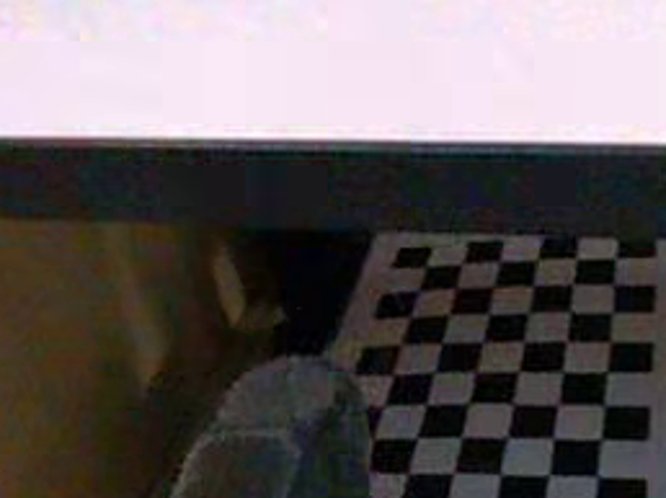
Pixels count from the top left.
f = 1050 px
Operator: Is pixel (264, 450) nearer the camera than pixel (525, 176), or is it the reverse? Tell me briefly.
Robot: Comparing pixel (264, 450) and pixel (525, 176), the smaller distance from the camera belongs to pixel (264, 450).
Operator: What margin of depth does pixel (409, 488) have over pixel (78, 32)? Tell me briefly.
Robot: Relative to pixel (78, 32), pixel (409, 488) is further back by 49.9 cm.
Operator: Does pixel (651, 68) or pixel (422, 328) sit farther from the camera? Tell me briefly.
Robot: Comparing how far pixel (651, 68) and pixel (422, 328) are from the camera, the farther is pixel (422, 328).
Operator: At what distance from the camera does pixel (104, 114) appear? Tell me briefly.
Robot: The z-distance from the camera to pixel (104, 114) is 18.8 cm.
